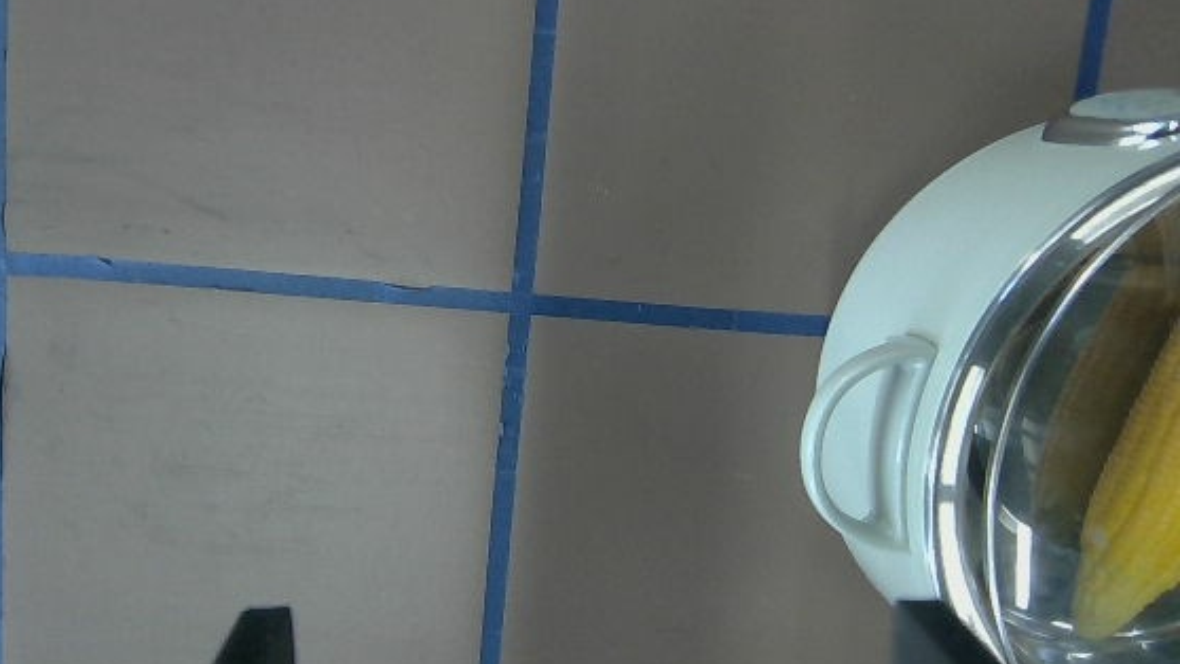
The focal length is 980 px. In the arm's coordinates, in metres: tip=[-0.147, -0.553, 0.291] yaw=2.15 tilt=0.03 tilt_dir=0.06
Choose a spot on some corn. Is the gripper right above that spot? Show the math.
Corn: pixel (1130, 533)
Where the gripper would land: (544, 318)
Offset right in the picture ~ 0.225 m
Offset up in the picture ~ -0.073 m
Picture right, in the arm's axes = (cos(yaw), sin(yaw)) = (cos(2.15), sin(2.15)) = (-0.547, 0.837)
Picture up, in the arm's axes = (-sin(yaw), cos(yaw)) = (-0.837, -0.547)
Move = offset right * picture right + offset up * picture up = 0.225 * (-0.547, 0.837) + (-0.073) * (-0.837, -0.547) = (-0.062, 0.228) m
Target = tip + move = (-0.147, -0.553) + (-0.062, 0.228) = (-0.209, -0.325) m
Length of the move = sqrt((-0.062)**2 + 0.228**2) = 0.236 m
Lined up (within 0.02 m)? 0.236 >= 0.02, so no
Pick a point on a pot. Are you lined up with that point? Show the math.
Pot: pixel (975, 303)
Where the gripper would land: (544, 318)
Offset right in the picture ~ 0.137 m
Offset up in the picture ~ 0.026 m
Picture right, in the arm's axes = (cos(yaw), sin(yaw)) = (cos(2.15), sin(2.15)) = (-0.547, 0.837)
Picture up, in the arm's axes = (-sin(yaw), cos(yaw)) = (-0.837, -0.547)
Move = offset right * picture right + offset up * picture up = 0.137 * (-0.547, 0.837) + 0.026 * (-0.837, -0.547) = (-0.097, 0.100) m
Target = tip + move = (-0.147, -0.553) + (-0.097, 0.100) = (-0.244, -0.453) m
Length of the move = sqrt((-0.097)**2 + 0.100**2) = 0.139 m
Lined up (within 0.02 m)? 0.139 >= 0.02, so no
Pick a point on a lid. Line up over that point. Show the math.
Lid: pixel (1056, 472)
Where the gripper would land: (544, 318)
Offset right in the picture ~ 0.215 m
Offset up in the picture ~ -0.061 m
Picture right, in the arm's axes = (cos(yaw), sin(yaw)) = (cos(2.15), sin(2.15)) = (-0.547, 0.837)
Picture up, in the arm's axes = (-sin(yaw), cos(yaw)) = (-0.837, -0.547)
Move = offset right * picture right + offset up * picture up = 0.215 * (-0.547, 0.837) + (-0.061) * (-0.837, -0.547) = (-0.067, 0.213) m
Target = tip + move = (-0.147, -0.553) + (-0.067, 0.213) = (-0.214, -0.340) m
Length of the move = sqrt((-0.067)**2 + 0.213**2) = 0.223 m
Lined up before moving (within 0.02 m)? 0.223 >= 0.02, so no
